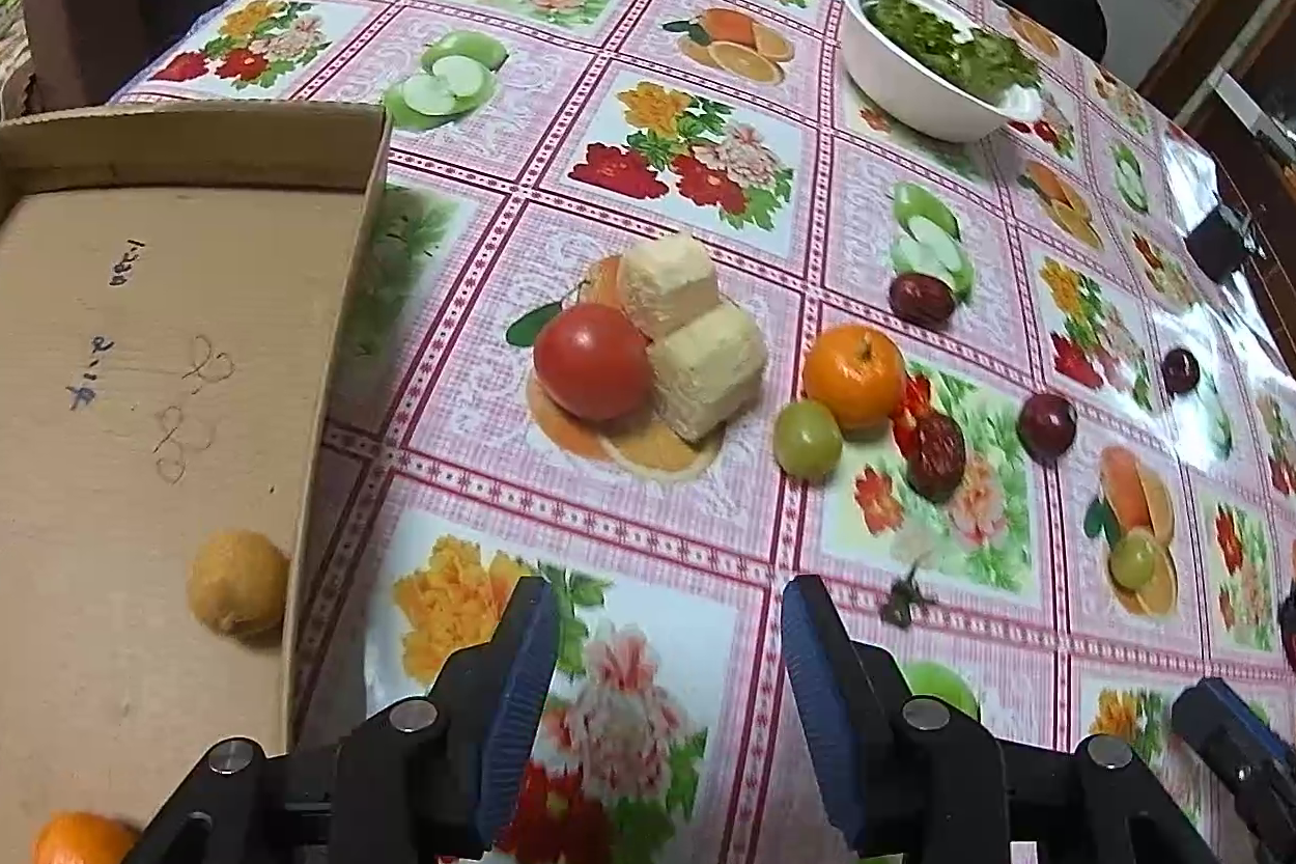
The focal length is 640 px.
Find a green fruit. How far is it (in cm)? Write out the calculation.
Position in the image: (806, 433)
Endpoints: (807, 399), (807, 480)
Span in the image = 480 − 399 = 81 px
True span ≈ 2.6 cm
Distance = focal length × true span / span in the image = 640 × 2.6 / 81 = 20.5 cm
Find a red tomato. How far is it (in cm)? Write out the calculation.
Position in the image: (593, 367)
Endpoints: (556, 317), (633, 410)
Span in the image = √((633 − 556)² + (410 − 317)²) = 121 px
True span ≈ 3.5 cm
Distance = focal length × true span / span in the image = 640 × 3.5 / 121 = 18.5 cm
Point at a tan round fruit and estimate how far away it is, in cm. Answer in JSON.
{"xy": [235, 582], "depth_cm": 11.9}
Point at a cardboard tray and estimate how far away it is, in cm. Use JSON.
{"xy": [149, 414], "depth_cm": 14.6}
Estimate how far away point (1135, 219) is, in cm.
41.4
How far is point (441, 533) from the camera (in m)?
0.17
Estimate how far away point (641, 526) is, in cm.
18.5
